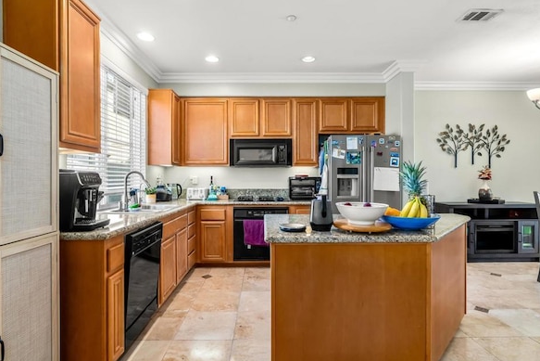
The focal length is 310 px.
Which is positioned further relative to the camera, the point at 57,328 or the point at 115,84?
the point at 115,84

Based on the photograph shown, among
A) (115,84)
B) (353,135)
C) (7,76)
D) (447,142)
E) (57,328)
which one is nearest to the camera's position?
(7,76)

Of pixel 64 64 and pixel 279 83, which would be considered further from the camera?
pixel 279 83

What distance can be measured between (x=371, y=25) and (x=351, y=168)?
1.69m

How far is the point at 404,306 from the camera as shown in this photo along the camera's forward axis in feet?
5.81

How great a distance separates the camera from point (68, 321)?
175 centimetres

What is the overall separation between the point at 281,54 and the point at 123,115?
77.2 inches

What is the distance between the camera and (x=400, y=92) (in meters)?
4.16

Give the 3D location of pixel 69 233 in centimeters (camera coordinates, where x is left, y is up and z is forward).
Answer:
(113, -30, 173)

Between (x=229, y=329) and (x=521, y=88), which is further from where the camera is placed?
(x=521, y=88)

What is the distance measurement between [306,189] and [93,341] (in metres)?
3.24

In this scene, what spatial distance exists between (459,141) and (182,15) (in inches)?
176

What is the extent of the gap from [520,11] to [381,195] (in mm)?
2250

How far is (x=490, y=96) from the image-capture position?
506 centimetres

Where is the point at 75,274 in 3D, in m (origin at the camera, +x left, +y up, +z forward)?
(1.10, -0.53, 1.75)

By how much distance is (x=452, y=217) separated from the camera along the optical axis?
2.56 meters

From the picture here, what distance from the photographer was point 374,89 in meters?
4.61

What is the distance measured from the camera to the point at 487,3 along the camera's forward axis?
269cm

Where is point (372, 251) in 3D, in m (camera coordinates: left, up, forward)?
(-0.57, -0.39, 1.76)

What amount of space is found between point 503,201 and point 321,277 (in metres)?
4.31

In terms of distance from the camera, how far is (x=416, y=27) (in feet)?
10.2

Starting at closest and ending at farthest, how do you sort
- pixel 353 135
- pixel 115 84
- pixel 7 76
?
pixel 7 76 < pixel 115 84 < pixel 353 135

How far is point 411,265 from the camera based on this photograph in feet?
5.80
